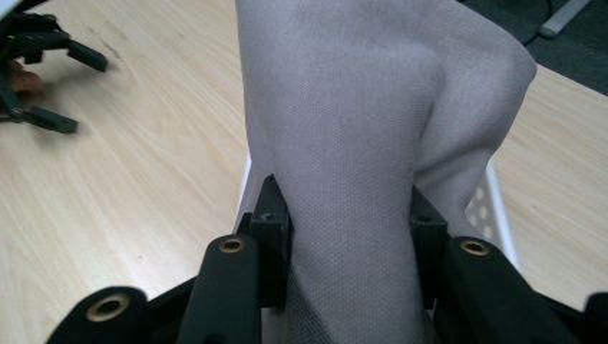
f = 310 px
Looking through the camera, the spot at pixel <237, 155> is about 12.5 in away.
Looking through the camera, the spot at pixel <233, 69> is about 15.0 in away.
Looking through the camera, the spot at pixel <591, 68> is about 46.8 in away.
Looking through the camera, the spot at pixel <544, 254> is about 10.0 in away.
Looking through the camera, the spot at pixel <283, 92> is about 3.4 in away.
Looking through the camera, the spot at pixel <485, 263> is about 2.5 in away.
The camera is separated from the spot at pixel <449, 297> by 2.5 in.
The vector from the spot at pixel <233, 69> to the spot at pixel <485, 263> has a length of 14.6 in.
